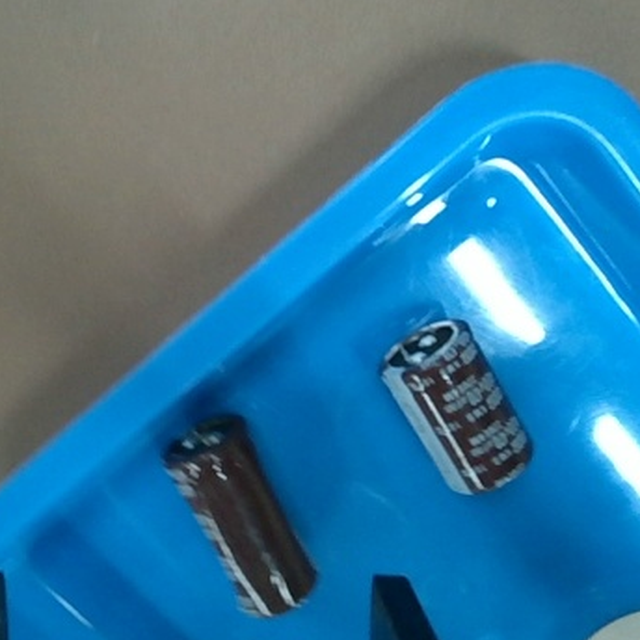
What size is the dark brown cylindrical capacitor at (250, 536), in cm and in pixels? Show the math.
True size ≈ 6.5 cm
Opposite edges: (195, 426), (288, 610)
Size in the image = √((288 - 195)² + (610 - 426)²) = 206 px
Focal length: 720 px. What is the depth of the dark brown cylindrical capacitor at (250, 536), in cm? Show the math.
Depth = focal length · true size / size in the image = 720 · 6.5 / 206 = 22.7 cm
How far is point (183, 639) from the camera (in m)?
0.267
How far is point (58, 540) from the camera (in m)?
0.256
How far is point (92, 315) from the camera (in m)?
0.235
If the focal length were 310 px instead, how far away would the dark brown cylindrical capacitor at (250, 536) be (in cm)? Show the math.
Depth = focal length · true size / size in the image = 310 · 6.5 / 206 = 9.8 cm
